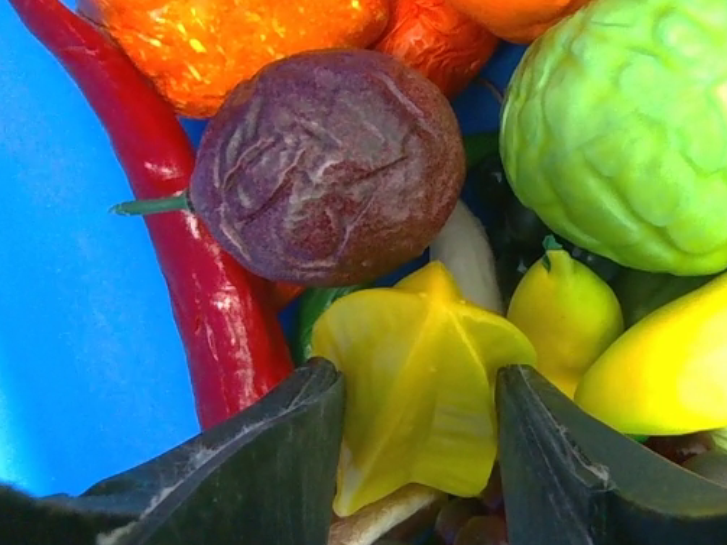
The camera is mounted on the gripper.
Q: Find the depth of the point at (28, 457). In centimetres, please.
A: 10.3 cm
Q: Please tell me the depth of the point at (623, 349) as seen from the camera. In centimetres, please.
A: 14.5 cm
Q: So how far away from us is the point at (364, 299) in this picture in centimetres?
A: 13.5 cm
Q: Need depth of the point at (357, 132) from the camera. In centimetres, please.
A: 13.3 cm
